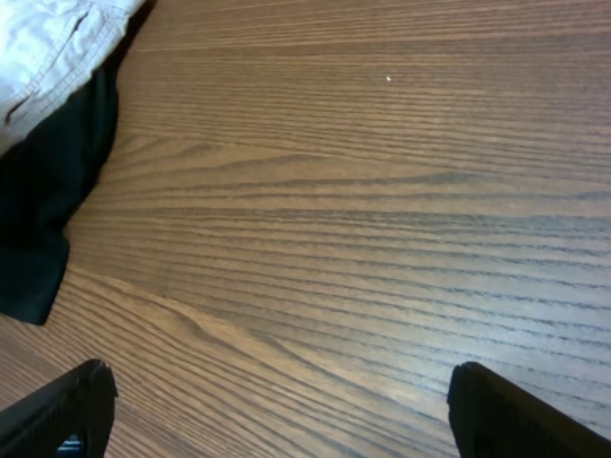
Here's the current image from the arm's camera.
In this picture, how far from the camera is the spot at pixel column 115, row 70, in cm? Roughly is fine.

The camera is 41 cm from the spot at pixel column 115, row 70.

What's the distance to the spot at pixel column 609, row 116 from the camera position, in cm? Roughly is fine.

It's 23 cm away.

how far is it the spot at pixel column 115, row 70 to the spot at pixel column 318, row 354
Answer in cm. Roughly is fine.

Approximately 34 cm.

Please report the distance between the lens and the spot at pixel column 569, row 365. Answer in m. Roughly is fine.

It's 0.20 m away.

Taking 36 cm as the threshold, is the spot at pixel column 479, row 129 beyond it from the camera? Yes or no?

No

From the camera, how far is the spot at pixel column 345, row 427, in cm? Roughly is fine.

Roughly 22 cm.

